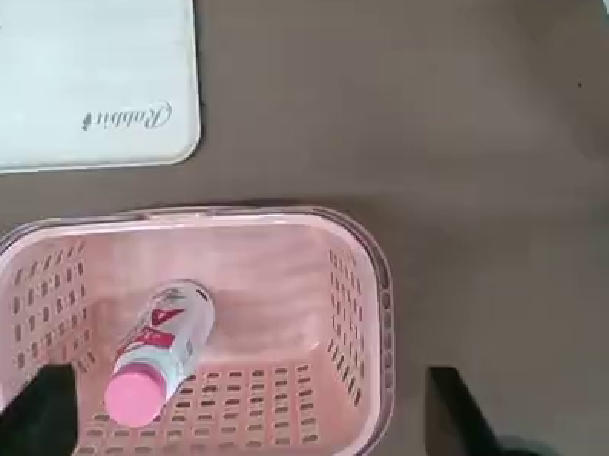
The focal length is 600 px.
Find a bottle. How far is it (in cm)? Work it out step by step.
Position in the image: (163, 346)
Edges: (129, 334), (189, 374)
Size in the image = √((189 − 129)² + (374 − 334)²) = 72 px
True size ≈ 5.4 cm
Depth = focal length × true size / size in the image = 600 × 5.4 / 72 = 45.0 cm
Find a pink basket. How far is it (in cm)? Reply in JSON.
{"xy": [289, 395], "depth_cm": 53.2}
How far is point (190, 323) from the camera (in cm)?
49.8
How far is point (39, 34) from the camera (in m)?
0.570
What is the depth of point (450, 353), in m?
0.607
